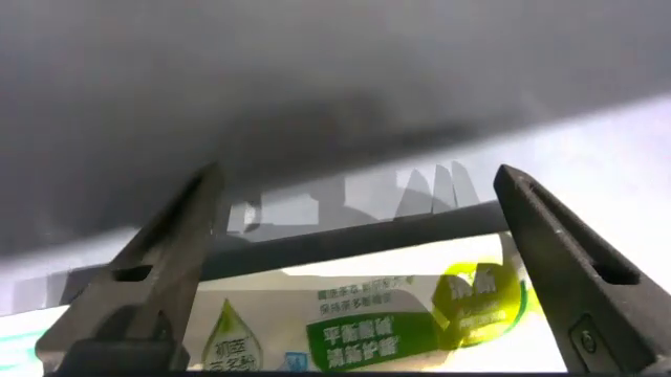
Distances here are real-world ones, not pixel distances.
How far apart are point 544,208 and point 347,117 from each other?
94 mm

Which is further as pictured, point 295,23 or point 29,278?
point 295,23

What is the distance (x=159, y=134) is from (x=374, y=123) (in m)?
0.100

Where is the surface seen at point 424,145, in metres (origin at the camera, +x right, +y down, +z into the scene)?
(0.043, -0.023, 0.167)

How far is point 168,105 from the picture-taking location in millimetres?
159

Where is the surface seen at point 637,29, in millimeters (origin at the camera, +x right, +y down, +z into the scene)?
(169, -91, 191)

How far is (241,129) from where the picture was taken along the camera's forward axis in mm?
160

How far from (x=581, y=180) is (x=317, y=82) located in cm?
13.8

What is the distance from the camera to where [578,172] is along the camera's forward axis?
16.8 cm

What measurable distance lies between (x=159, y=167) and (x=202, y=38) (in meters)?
0.067

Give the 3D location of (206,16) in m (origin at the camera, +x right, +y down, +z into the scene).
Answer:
(-0.063, -0.087, 0.168)

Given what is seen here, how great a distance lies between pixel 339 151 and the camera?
0.536 ft

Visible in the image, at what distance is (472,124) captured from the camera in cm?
17.1

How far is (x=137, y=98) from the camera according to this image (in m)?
0.159

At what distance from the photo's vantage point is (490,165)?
16.9cm

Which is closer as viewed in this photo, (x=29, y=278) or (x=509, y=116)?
(x=29, y=278)

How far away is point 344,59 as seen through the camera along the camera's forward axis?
0.172 m

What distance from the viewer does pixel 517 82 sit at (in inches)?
6.94

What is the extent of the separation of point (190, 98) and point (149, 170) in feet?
0.125

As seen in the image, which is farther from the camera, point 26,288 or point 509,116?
point 509,116
